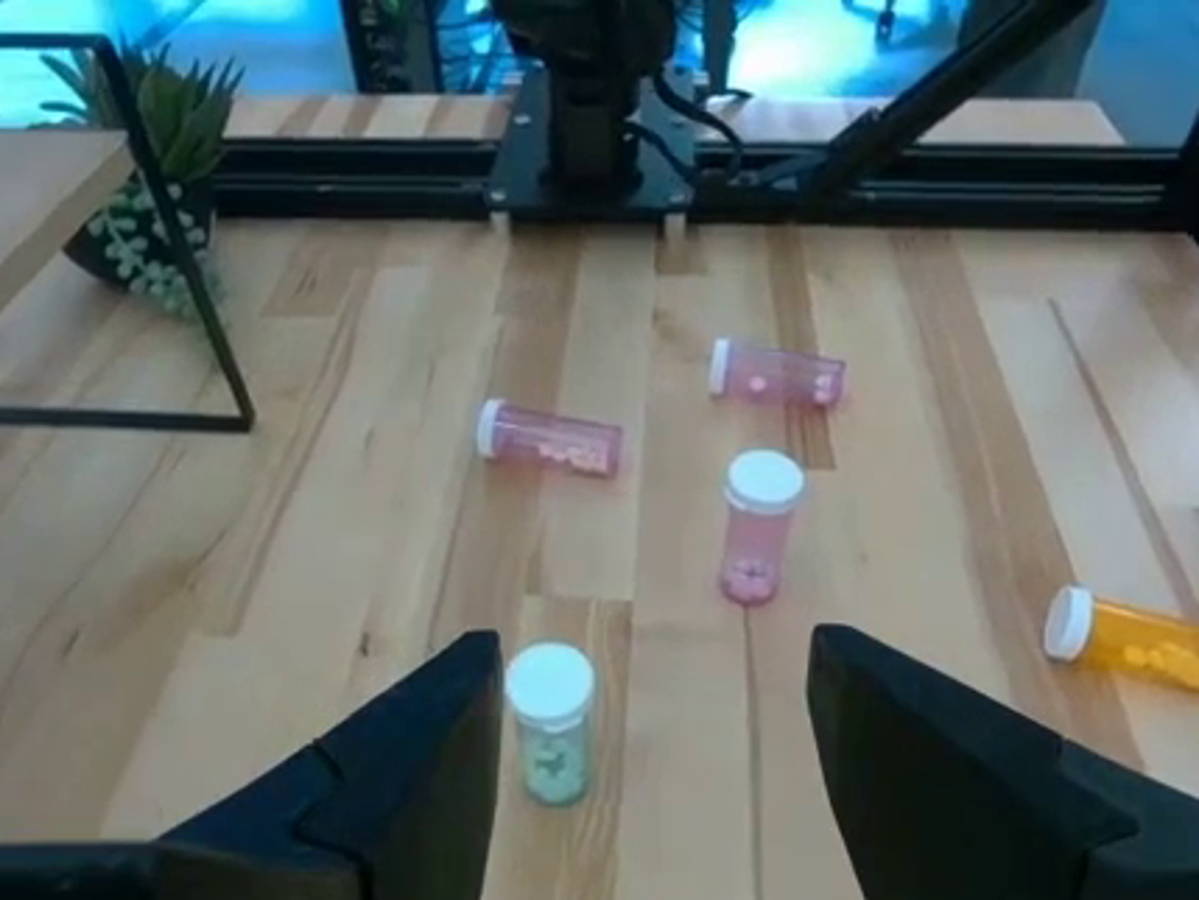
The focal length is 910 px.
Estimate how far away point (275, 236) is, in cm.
56.9
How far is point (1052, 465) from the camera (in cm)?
40.8
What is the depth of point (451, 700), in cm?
8.4
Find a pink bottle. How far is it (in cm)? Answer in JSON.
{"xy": [521, 434], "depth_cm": 40.7}
